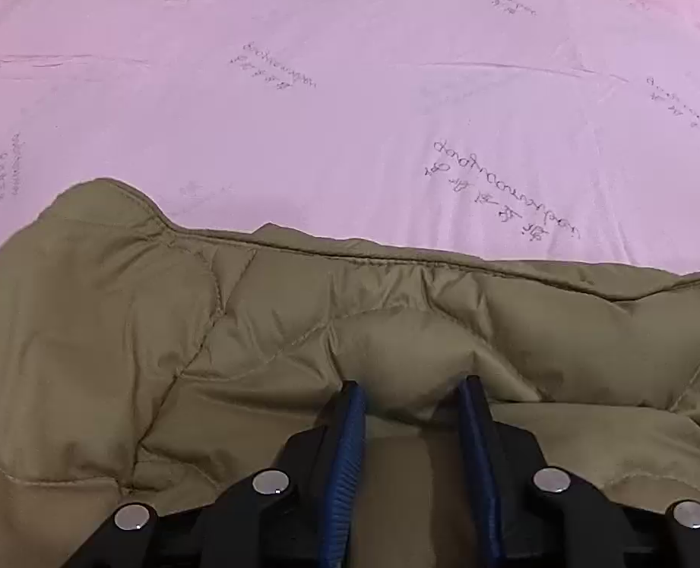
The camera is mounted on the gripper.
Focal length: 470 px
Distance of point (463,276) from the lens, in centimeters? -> 13.5 cm
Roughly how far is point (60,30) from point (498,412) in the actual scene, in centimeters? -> 50.4 cm
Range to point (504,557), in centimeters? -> 6.0 cm
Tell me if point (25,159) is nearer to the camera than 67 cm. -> yes
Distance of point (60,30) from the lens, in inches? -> 14.0 in
